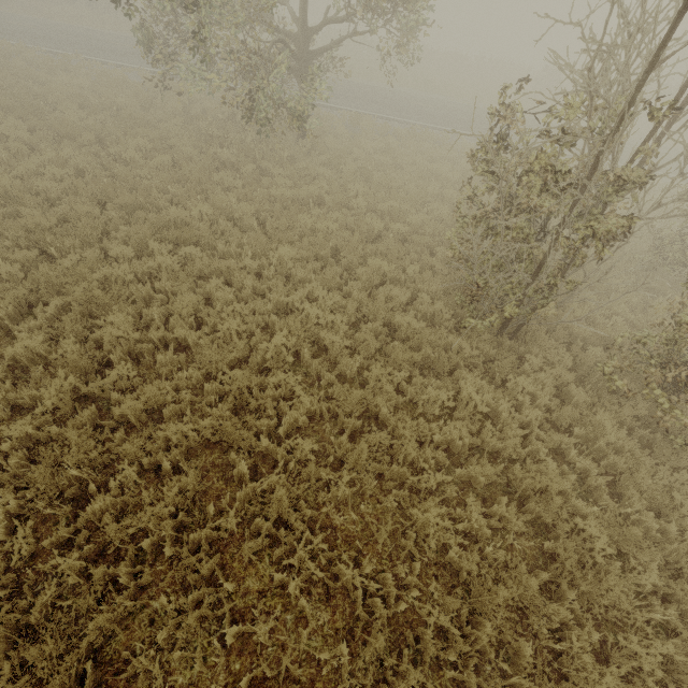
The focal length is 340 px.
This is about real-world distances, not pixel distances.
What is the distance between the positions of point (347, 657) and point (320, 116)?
18.1 metres

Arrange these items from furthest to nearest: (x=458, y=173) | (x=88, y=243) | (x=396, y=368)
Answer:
(x=458, y=173) → (x=88, y=243) → (x=396, y=368)

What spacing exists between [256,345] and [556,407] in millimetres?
5464

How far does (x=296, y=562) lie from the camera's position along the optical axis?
386 centimetres

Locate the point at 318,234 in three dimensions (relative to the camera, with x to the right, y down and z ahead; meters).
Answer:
(-0.62, -2.66, 8.38)

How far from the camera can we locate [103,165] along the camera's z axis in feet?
34.1

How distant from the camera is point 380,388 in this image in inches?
241

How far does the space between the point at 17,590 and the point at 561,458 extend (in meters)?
7.50

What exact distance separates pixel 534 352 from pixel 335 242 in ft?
17.4

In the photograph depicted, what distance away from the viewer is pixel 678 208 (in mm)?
5238

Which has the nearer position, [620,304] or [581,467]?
[581,467]

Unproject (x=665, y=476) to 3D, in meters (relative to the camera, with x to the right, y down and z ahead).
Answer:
(5.04, 2.08, 5.38)

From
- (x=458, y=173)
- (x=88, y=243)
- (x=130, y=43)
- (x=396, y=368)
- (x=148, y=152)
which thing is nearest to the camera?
(x=396, y=368)

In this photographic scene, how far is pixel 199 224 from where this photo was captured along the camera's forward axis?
8.44m

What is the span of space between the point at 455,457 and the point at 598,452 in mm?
2553

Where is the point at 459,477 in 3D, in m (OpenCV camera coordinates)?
(1.76, 2.04, 5.24)

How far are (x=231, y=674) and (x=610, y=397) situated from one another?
7.25 meters

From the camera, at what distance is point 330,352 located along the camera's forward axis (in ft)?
21.1

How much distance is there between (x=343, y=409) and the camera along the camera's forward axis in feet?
18.5

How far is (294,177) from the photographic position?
11148 mm

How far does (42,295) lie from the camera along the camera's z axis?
6.31 meters

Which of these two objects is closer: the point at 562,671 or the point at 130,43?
the point at 562,671

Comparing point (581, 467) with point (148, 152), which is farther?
point (148, 152)
